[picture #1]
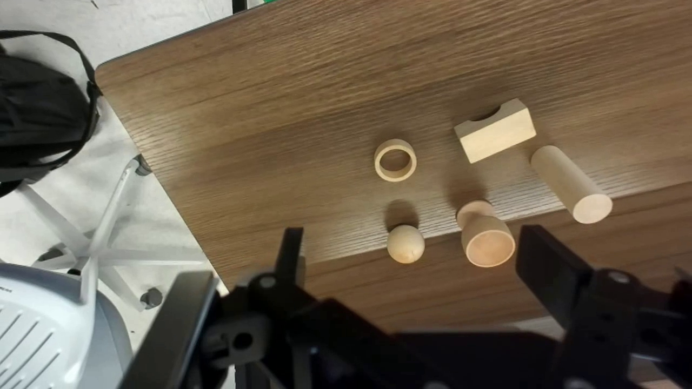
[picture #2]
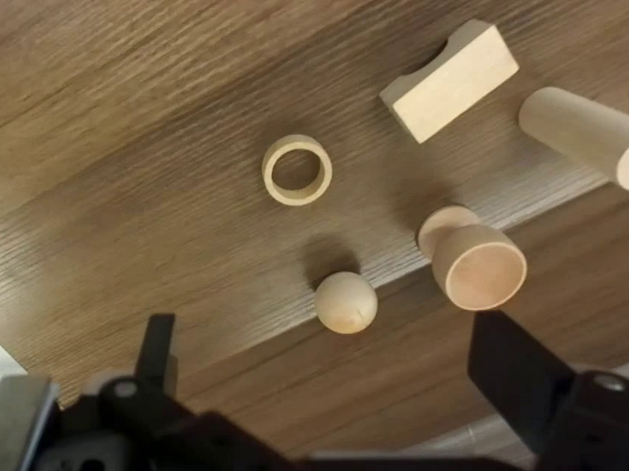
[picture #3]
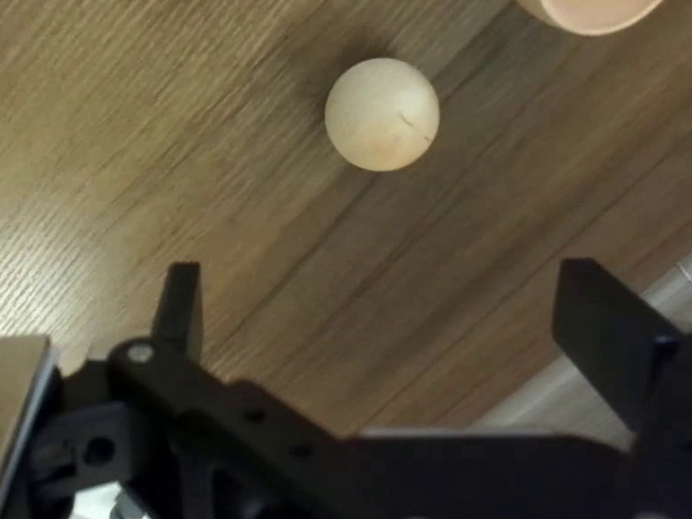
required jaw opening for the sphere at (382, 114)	41 mm
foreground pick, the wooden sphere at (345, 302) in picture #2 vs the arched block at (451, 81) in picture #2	The arched block
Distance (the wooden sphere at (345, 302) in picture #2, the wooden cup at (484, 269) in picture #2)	84 mm
